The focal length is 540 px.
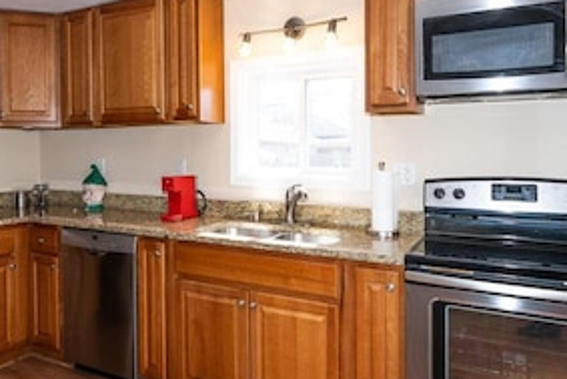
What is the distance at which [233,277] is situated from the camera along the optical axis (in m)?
2.60

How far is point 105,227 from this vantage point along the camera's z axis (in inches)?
114

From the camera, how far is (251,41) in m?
3.25

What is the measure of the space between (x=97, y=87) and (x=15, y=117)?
0.62 metres

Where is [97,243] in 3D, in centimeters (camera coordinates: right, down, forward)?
(-108, 31, 294)

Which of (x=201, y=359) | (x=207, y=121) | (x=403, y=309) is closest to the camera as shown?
(x=403, y=309)

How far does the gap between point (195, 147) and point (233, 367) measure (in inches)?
57.7

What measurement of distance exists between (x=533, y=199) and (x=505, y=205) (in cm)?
11

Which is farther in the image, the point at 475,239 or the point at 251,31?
the point at 251,31

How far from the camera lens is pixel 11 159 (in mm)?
3778

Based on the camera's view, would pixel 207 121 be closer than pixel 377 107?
No

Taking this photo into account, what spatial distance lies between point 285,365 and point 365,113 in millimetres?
1303

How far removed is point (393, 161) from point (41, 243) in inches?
85.1

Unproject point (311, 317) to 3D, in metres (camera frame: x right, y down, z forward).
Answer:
(0.11, 0.58, 2.43)

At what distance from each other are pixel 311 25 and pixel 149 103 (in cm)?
104

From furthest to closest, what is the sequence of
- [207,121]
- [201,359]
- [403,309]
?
1. [207,121]
2. [201,359]
3. [403,309]

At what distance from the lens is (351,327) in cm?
233

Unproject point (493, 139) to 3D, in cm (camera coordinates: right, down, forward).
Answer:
(95, -23, 270)

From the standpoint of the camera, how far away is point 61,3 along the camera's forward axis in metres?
3.31

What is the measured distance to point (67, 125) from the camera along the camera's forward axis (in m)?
3.49

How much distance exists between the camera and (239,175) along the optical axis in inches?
131

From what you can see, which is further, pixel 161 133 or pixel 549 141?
pixel 161 133

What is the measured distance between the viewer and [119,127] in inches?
140
